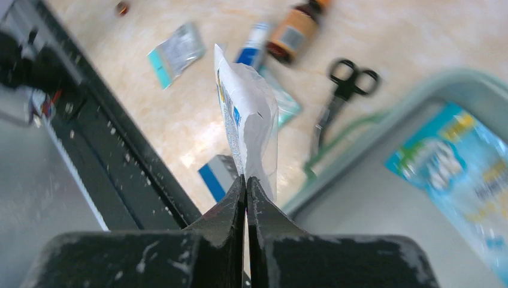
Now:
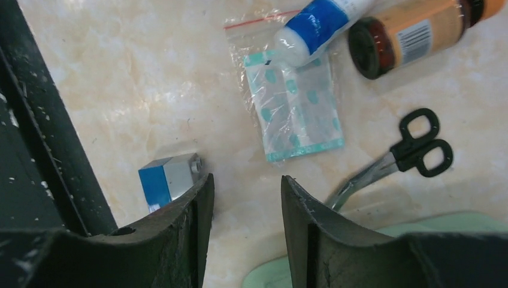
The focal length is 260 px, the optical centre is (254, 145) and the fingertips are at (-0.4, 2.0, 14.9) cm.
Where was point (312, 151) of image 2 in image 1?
[284, 120]
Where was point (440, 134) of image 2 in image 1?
[359, 66]
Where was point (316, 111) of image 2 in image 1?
[273, 97]
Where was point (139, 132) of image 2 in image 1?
[199, 159]
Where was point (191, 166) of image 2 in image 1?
[227, 166]
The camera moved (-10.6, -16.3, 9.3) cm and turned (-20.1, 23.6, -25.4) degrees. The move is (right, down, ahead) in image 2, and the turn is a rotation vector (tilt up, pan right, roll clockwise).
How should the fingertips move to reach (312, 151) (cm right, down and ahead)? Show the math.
Match in image 1: (284, 120)
Lens distortion: small
Corrected for the turn = (284, 120) rotated by (20.1, -23.6, 25.4) degrees = (206, 13)
Shift in y = 13 - 151 = -138 px
Pixels from centre = 13 - 145 = -132 px
Depth = (focal length * move down - pixels from centre * move ahead) / shift = (260 * (-16.3) - (-132) * 9.3) / (-138) = (-4238 - (-1227.6)) / (-138) = -3010.4 / (-138) = 21.8 cm
Right of the camera = (x - centre x) * depth / focal length = (312 - 254) * 21.8 / 260 = 4.9 cm
Down from the camera = (y - centre y) * depth / focal length = (151 - 145) * 21.8 / 260 = 0.5 cm
Offset = (right, down, depth) - fingertips = (4.9, 0.5, 21.8) - (-0.4, 2.0, 14.9) = (5.3, -1.5, 6.9) cm
Would closing now pinch that exact spot? no
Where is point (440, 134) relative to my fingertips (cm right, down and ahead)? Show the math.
Match in image 1: (359, 66)
Lens distortion: small
Corrected for the turn = (359, 66) rotated by (20.1, -23.6, 25.4) degrees = (300, 3)
Shift in x = 300 - 440 = -140 px
Pixels from centre = 300 - 254 = 46 px
Depth = (focal length * move right - pixels from centre * move ahead) / shift = (260 * (-10.6) - 46 * 9.3) / (-140) = (-2756 - 427.8) / (-140) = -3183.8 / (-140) = 22.7 cm
Right of the camera ~ 16.5 cm
Down from the camera ~ -1.0 cm
Offset = (right, down, depth) - fingertips = (16.5, -1.0, 22.7) - (-0.4, 2.0, 14.9) = (16.9, -3.0, 7.8) cm
Would closing now pinch that exact spot? no
